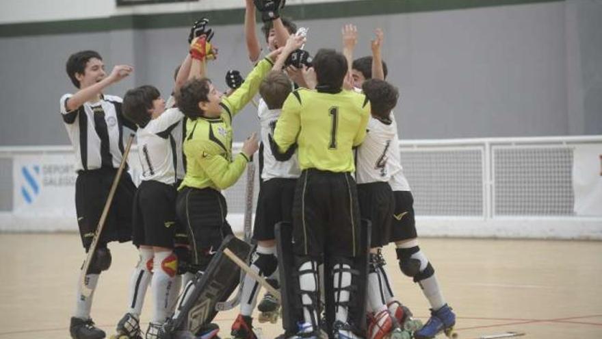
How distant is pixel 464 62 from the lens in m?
37.6

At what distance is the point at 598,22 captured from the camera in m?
34.4

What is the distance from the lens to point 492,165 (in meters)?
30.2

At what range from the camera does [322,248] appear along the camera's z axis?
14.5m

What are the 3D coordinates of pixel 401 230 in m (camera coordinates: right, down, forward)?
(0.69, 0.42, 15.61)

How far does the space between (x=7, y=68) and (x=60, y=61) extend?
5.74 ft

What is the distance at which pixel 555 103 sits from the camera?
36.2 meters

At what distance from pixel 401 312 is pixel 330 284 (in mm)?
1147

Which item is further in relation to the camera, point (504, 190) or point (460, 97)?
point (460, 97)

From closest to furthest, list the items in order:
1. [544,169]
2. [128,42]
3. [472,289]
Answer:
[472,289] → [544,169] → [128,42]

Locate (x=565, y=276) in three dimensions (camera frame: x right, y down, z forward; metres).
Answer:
(2.58, 1.04, 22.23)

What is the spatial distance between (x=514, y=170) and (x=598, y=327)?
45.1 ft

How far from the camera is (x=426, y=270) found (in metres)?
15.5

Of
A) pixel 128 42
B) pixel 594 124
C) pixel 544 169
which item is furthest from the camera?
pixel 128 42

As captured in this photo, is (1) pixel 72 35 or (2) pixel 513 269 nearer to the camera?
(2) pixel 513 269

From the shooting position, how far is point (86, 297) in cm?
1625

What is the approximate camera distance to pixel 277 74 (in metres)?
14.9

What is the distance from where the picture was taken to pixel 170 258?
1553cm

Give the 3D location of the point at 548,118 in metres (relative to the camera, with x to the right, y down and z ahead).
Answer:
(3.96, -0.81, 36.34)

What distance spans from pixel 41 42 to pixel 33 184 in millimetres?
9510

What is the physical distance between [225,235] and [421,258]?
1.35m

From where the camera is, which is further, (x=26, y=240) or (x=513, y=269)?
(x=26, y=240)

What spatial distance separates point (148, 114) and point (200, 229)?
1.22m
